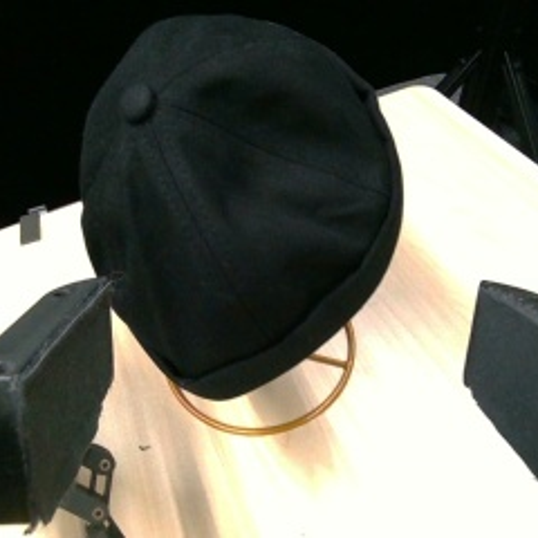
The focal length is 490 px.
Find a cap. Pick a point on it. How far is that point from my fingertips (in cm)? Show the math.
Where the fingertips would meet: at (279, 306), depth: about 11.2 cm
Cap: at (240, 167), depth: about 20.9 cm
Forward = object depth - fingertip depth = 20.9 - 11.2 = 9.7 cm
Right of the fingertips: about -0.9 cm
Down from the fingertips: about -5.3 cm
Distance = sqrt(forward^2 + right^2 + down^2) = sqrt(9.7^2 + (-0.9)^2 + (-5.3)^2) = 11.1 cm
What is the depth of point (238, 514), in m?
0.33
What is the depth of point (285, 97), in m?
0.21
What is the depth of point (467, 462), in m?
0.33
